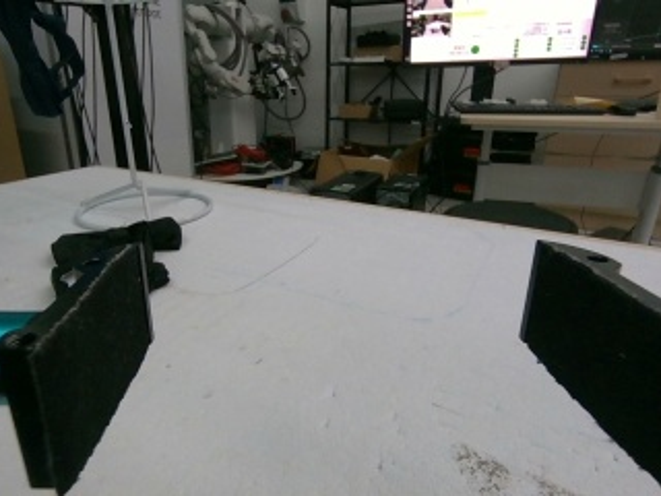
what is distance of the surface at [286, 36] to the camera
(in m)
3.09 meters
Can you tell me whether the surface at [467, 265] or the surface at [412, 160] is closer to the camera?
the surface at [467, 265]
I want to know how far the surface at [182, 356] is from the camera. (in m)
0.22 meters
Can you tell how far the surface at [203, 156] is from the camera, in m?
2.75 meters
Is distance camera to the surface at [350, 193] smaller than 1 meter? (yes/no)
no
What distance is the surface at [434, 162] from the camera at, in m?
2.83 meters
